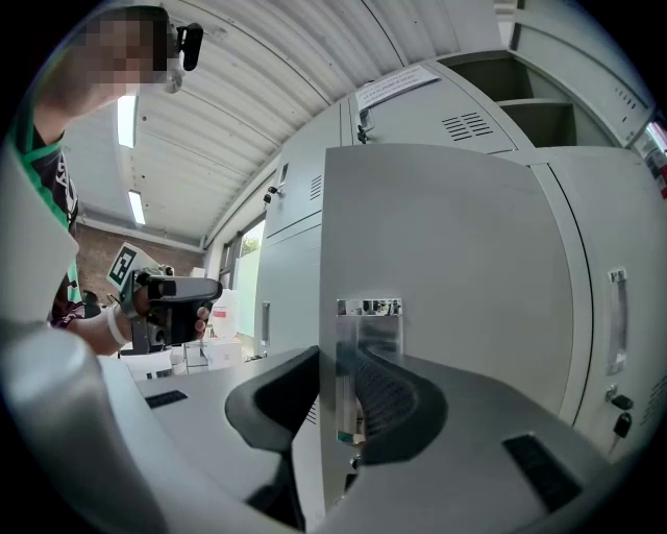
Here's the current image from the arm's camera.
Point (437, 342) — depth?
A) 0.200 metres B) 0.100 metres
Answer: B) 0.100 metres
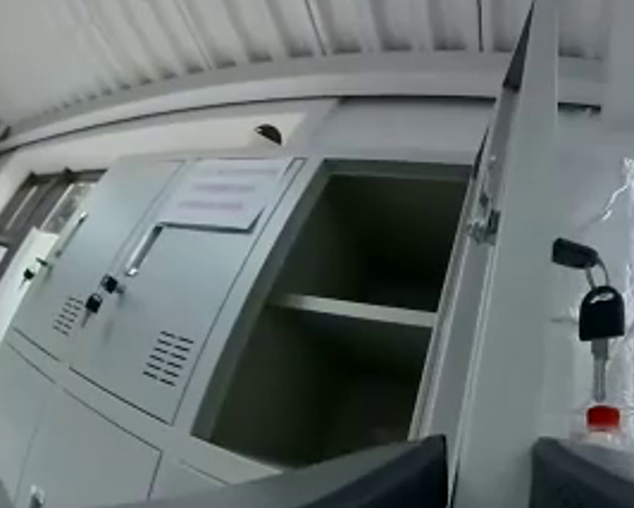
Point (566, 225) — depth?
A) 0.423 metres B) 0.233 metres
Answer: A) 0.423 metres
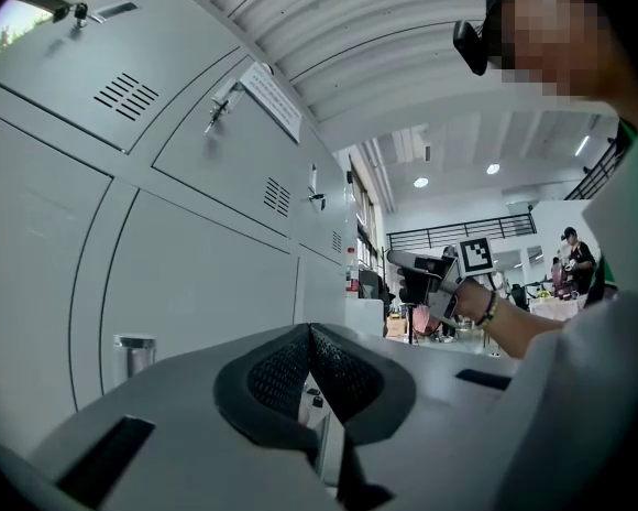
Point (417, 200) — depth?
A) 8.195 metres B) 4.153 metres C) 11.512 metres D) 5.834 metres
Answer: D) 5.834 metres
